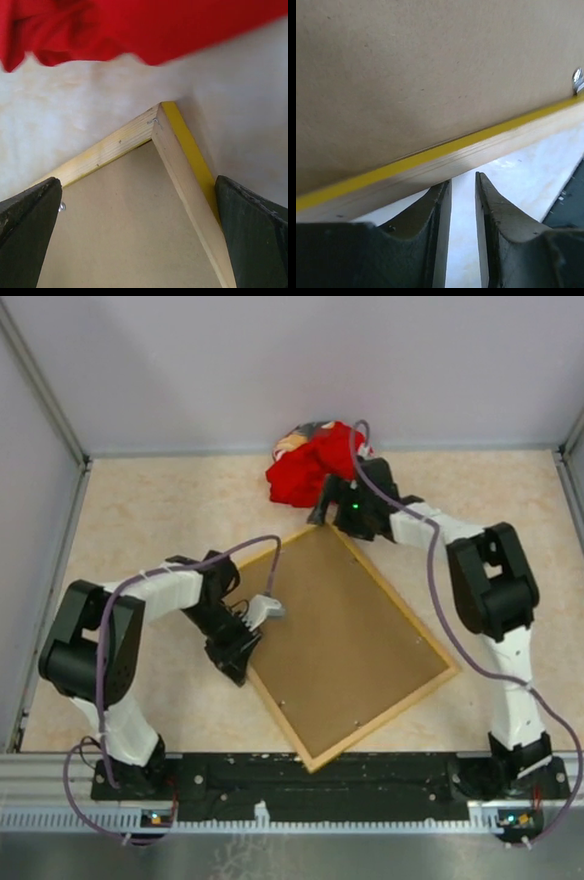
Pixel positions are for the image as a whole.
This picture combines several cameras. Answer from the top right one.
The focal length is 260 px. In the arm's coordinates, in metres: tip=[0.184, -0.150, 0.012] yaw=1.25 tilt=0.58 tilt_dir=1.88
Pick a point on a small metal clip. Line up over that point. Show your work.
Small metal clip: pixel (578, 80)
Where the gripper would land: (460, 175)
Gap right in the picture ≈ 0.090 m
Gap up in the picture ≈ 0.043 m
Picture right, in the arm's axes = (cos(yaw), sin(yaw)) = (cos(1.25), sin(1.25)) = (0.315, 0.949)
Picture up, in the arm's axes = (-sin(yaw), cos(yaw)) = (-0.949, 0.315)
Move = gap right × picture right + gap up × picture up = 0.090 × (0.315, 0.949) + 0.043 × (-0.949, 0.315) = (-0.012, 0.099) m
Goal = tip + move = (0.184, -0.150) + (-0.012, 0.099) = (0.172, -0.051) m
Length of the move = √((-0.012)² + 0.099²) = 0.100 m
Already lined up (within 0.02 m)? 0.100 ≥ 0.02, so no
